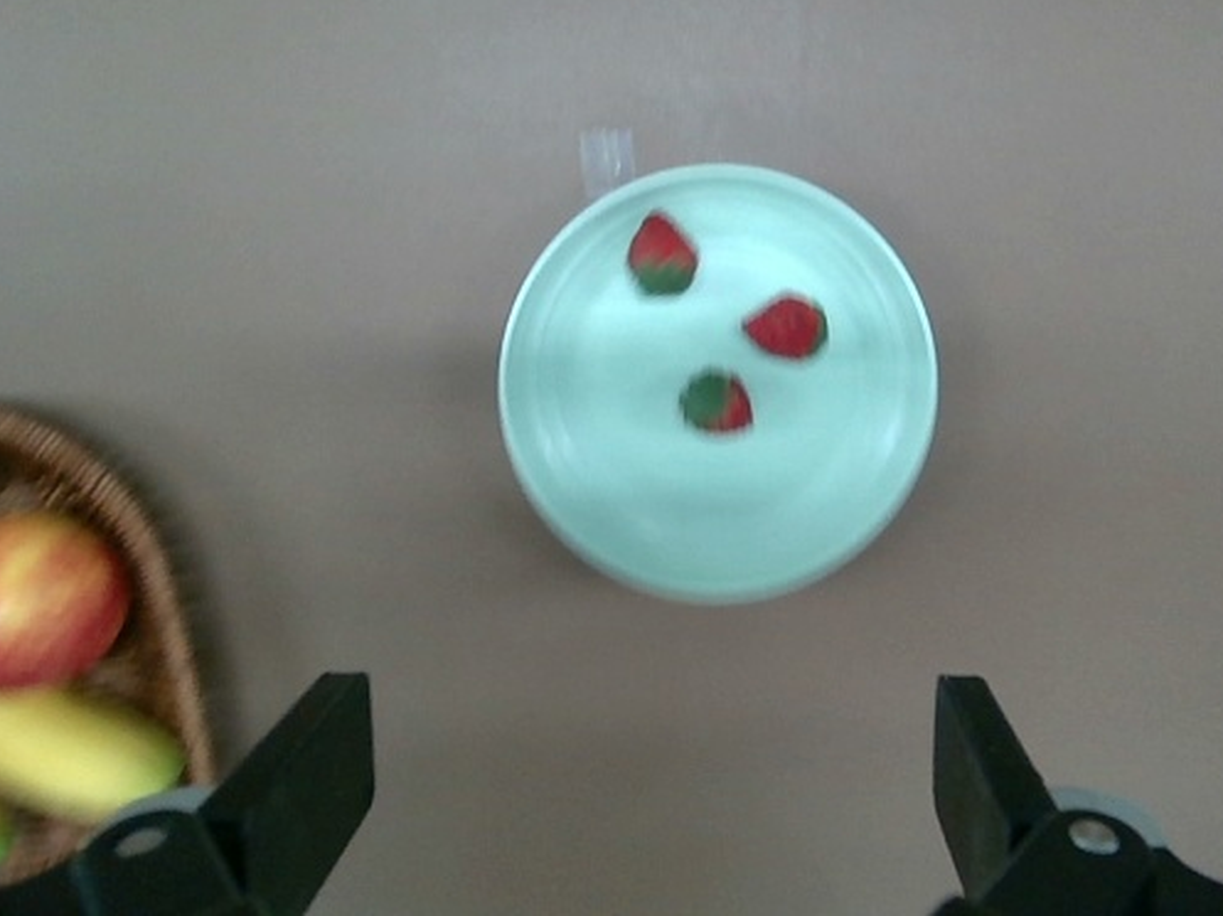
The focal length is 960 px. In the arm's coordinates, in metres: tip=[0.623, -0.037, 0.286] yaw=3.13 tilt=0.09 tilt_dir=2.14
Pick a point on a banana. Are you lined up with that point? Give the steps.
Banana: at (65, 754)
Where the gripper would land: (665, 371)
Offset right in the image: about -0.265 m
Offset up in the image: about -0.155 m
Image right, in the arm's axes = (cos(yaw), sin(yaw)) = (cos(3.13), sin(3.13)) = (-1.000, 0.012)
Image up, in the arm's axes = (-sin(yaw), cos(yaw)) = (-0.012, -1.000)
Move = offset right * image right + offset up * image up = -0.265 * (-1.000, 0.012) + (-0.155) * (-0.012, -1.000) = (0.267, 0.152) m
Goal = tip + move = (0.623, -0.037) + (0.267, 0.152) = (0.890, 0.115) m
Length of the move = sqrt(0.267^2 + 0.152^2) = 0.307 m
Lined up (within 0.02 m)? 0.307 >= 0.02, so no
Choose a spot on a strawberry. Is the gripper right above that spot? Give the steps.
Strawberry: at (663, 262)
Where the gripper would land: (665, 371)
Offset right in the image: about 0.000 m
Offset up in the image: about 0.051 m
Image right, in the arm's axes = (cos(yaw), sin(yaw)) = (cos(3.13), sin(3.13)) = (-1.000, 0.012)
Image up, in the arm's axes = (-sin(yaw), cos(yaw)) = (-0.012, -1.000)
Move = offset right * image right + offset up * image up = 0.000 * (-1.000, 0.012) + 0.051 * (-0.012, -1.000) = (-0.001, -0.051) m
Goal = tip + move = (0.623, -0.037) + (-0.001, -0.051) = (0.622, -0.088) m
Length of the move = sqrt((-0.001)^2 + (-0.051)^2) = 0.051 m
Lined up (within 0.02 m)? 0.051 >= 0.02, so no
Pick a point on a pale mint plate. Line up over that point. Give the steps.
Pale mint plate: at (677, 510)
Where the gripper would land: (665, 371)
Offset right in the image: about 0.005 m
Offset up in the image: about -0.067 m
Image right, in the arm's axes = (cos(yaw), sin(yaw)) = (cos(3.13), sin(3.13)) = (-1.000, 0.012)
Image up, in the arm's axes = (-sin(yaw), cos(yaw)) = (-0.012, -1.000)
Move = offset right * image right + offset up * image up = 0.005 * (-1.000, 0.012) + (-0.067) * (-0.012, -1.000) = (-0.004, 0.067) m
Goal = tip + move = (0.623, -0.037) + (-0.004, 0.067) = (0.619, 0.030) m
Length of the move = sqrt((-0.004)^2 + 0.067^2) = 0.067 m
Already lined up (within 0.02 m)? 0.067 >= 0.02, so no
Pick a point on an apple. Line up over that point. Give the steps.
Apple: at (28, 589)
Where the gripper would land: (665, 371)
Offset right in the image: about -0.259 m
Offset up in the image: about -0.071 m
Image right, in the arm's axes = (cos(yaw), sin(yaw)) = (cos(3.13), sin(3.13)) = (-1.000, 0.012)
Image up, in the arm's axes = (-sin(yaw), cos(yaw)) = (-0.012, -1.000)
Move = offset right * image right + offset up * image up = -0.259 * (-1.000, 0.012) + (-0.071) * (-0.012, -1.000) = (0.260, 0.068) m
Goal = tip + move = (0.623, -0.037) + (0.260, 0.068) = (0.883, 0.031) m
Length of the move = sqrt(0.260^2 + 0.068^2) = 0.269 m
Already lined up (within 0.02 m)? 0.269 >= 0.02, so no
